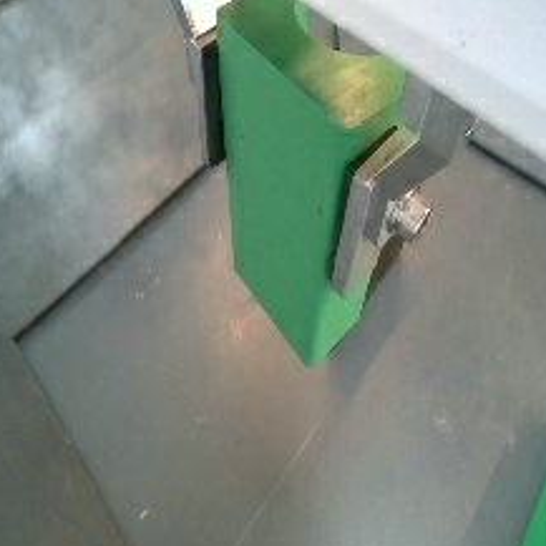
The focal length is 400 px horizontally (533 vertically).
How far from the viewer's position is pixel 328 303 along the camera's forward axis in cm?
16.5

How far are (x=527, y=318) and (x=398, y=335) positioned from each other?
0.412ft

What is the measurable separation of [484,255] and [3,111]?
0.492m

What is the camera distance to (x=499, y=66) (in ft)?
0.209

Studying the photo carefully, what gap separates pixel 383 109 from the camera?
116 millimetres

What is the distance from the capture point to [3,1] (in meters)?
0.371

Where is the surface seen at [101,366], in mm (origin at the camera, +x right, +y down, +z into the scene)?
(-160, 65, 360)

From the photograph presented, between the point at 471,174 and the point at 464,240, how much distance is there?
0.082m

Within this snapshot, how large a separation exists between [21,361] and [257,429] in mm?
222

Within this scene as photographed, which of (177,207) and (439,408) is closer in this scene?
(439,408)

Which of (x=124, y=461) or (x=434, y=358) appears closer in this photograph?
(x=124, y=461)

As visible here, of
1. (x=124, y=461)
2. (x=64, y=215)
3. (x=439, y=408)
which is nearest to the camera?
(x=124, y=461)

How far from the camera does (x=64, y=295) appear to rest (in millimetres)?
391

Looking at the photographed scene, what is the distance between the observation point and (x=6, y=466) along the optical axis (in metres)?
0.269

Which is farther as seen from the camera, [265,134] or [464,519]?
[464,519]

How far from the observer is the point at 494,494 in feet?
1.017

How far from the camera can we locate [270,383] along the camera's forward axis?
1.157 ft

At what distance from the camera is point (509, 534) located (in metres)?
0.297

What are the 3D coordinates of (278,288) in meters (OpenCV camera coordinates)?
(0.002, 0.005, 0.184)

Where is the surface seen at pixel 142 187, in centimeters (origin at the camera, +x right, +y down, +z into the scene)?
(-14.5, -7.1, 43.2)

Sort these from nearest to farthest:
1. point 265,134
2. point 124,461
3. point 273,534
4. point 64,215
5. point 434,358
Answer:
1. point 265,134
2. point 273,534
3. point 124,461
4. point 434,358
5. point 64,215

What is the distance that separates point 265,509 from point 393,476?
0.104m

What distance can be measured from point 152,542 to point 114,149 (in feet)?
0.964
